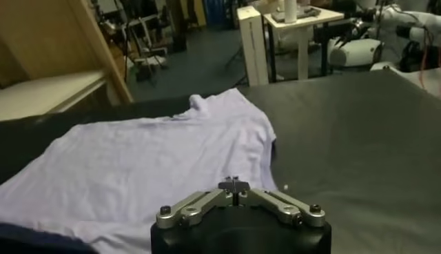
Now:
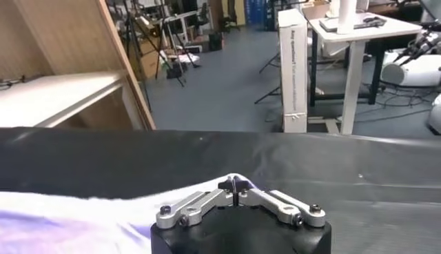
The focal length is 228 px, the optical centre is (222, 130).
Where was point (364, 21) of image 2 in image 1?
[304, 11]
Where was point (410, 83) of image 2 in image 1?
[351, 64]
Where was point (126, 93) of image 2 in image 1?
[110, 89]
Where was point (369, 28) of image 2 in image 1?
[309, 17]
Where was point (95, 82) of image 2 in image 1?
[82, 79]
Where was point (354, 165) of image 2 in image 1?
[295, 93]
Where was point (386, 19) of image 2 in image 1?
[321, 10]
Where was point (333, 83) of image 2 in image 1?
[291, 70]
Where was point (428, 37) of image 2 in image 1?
[356, 23]
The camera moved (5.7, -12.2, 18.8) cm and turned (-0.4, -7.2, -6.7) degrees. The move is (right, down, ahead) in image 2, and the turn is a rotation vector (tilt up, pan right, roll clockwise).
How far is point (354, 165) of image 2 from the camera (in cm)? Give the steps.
Same point in image 1: (295, 93)
Lens distortion: small
Corrected for the turn = (295, 93) rotated by (0.4, 7.2, 6.7) degrees = (332, 100)
Disparity in y = 100 - 165 = -65 px
Pixels from centre = 100 - 130 = -30 px
Depth = (focal length * move down - pixels from centre * move ahead) / disparity = (228 * (-12.2) - (-30) * 18.8) / (-65) = (-2781.6 - (-564)) / (-65) = -2217.6 / (-65) = 34.1 cm
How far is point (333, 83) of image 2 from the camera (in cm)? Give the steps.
Same point in image 1: (291, 70)
Lens distortion: small
Corrected for the turn = (291, 70) rotated by (0.4, 7.2, 6.7) degrees = (331, 76)
Disparity in y = 76 - 83 = -7 px, too small to triangulate
Estimated depth ≈ 247.0 cm
